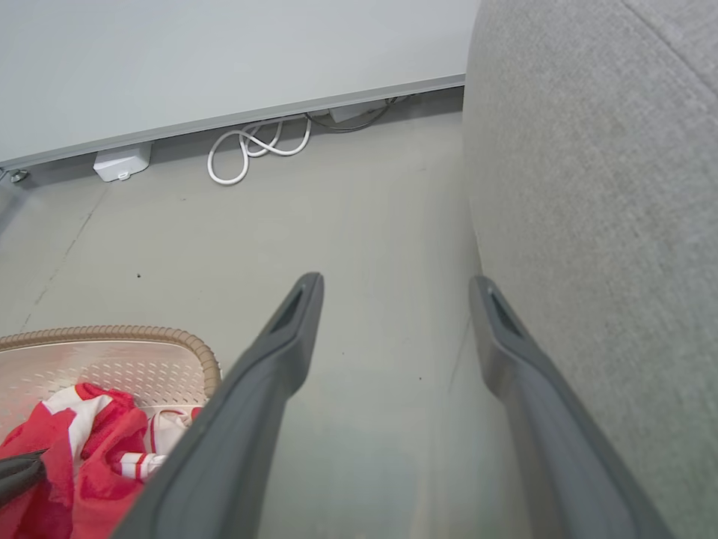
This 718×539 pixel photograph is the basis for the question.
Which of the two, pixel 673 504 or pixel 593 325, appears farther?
pixel 593 325

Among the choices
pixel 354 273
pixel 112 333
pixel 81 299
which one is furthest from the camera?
pixel 81 299

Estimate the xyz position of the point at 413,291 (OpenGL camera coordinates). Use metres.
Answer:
(0.069, -0.028, -0.462)

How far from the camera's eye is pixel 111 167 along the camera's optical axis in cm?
73.3

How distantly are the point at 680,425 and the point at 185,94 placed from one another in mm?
730

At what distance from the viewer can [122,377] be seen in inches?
14.71

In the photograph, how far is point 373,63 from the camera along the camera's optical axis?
1.898 feet

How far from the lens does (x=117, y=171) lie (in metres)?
0.738

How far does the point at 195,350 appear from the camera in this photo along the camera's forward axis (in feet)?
0.957

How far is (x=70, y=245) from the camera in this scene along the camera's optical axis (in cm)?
65.6

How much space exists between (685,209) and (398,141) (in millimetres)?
597

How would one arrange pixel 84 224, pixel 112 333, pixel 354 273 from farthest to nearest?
pixel 84 224 > pixel 354 273 > pixel 112 333

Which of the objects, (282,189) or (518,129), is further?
(282,189)

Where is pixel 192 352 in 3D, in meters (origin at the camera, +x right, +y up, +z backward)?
(-0.131, -0.066, -0.302)

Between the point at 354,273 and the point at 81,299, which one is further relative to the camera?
the point at 81,299

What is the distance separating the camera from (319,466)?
36.9 cm

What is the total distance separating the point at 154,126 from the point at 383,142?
1.321ft

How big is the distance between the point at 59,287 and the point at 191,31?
437mm

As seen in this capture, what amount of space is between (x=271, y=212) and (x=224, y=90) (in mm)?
219

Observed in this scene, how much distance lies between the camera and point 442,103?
2.251ft

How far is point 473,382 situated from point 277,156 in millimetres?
525

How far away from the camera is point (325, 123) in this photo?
28.35 inches

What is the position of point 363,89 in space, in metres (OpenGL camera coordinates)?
(0.008, 0.304, -0.613)
